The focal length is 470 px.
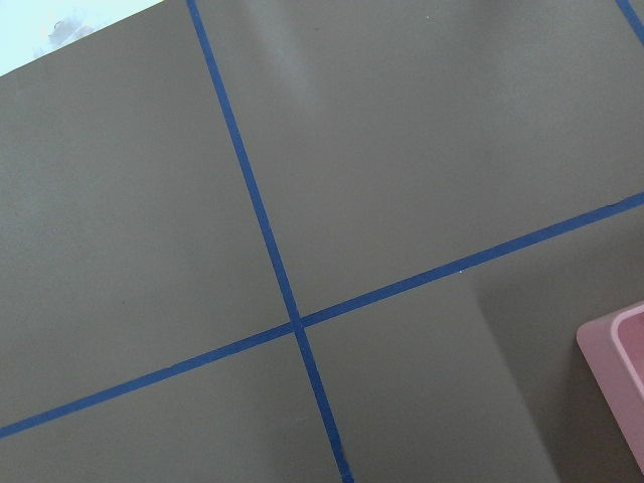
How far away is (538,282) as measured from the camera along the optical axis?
412mm

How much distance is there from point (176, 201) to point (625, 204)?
426 millimetres

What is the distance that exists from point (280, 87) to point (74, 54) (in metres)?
0.26

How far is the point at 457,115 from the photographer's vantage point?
0.45m

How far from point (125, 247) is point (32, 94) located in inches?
9.06

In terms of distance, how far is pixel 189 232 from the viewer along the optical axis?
478 mm

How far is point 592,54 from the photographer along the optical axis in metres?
0.44

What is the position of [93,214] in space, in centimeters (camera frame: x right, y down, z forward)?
(-24.6, -3.1, 50.2)

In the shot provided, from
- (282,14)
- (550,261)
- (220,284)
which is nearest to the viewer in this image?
(550,261)

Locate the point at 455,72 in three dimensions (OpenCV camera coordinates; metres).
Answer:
(0.131, -0.168, 0.459)

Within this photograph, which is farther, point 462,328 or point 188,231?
point 188,231

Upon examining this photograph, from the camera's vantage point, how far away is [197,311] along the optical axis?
0.46 meters

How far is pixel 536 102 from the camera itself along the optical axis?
44.0 cm

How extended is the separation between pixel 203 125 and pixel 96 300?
0.21 meters

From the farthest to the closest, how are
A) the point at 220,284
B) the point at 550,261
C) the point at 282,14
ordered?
1. the point at 282,14
2. the point at 220,284
3. the point at 550,261

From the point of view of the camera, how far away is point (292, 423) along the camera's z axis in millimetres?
428

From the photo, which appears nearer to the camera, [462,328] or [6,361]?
[462,328]

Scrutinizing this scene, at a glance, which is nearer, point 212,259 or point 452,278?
point 452,278

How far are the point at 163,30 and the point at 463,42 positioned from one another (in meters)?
0.33

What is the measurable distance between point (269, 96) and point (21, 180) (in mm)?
298

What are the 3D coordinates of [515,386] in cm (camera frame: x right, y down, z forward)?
(16.6, 12.3, 40.0)

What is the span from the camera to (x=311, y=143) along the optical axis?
18.59 inches

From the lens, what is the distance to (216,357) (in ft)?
1.48
